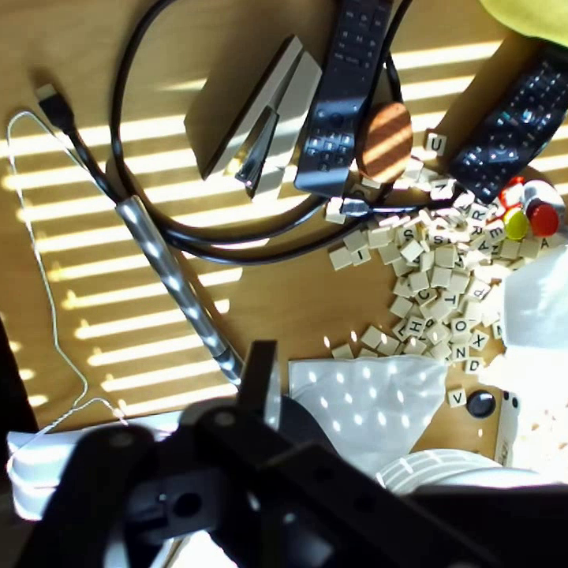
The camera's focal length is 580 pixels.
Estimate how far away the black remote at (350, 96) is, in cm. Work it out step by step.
Real size: about 4.6 cm
Opposite edges: (318, 87), (369, 102)
Apparent size = sqrt((369 - 318)^2 + (102 - 87)^2) = 53 px
Depth = focal length * real size / apparent size = 580 * 4.6 / 53 = 50.3 cm
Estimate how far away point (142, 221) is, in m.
0.489
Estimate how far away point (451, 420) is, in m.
0.621
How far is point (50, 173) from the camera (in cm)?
49.2
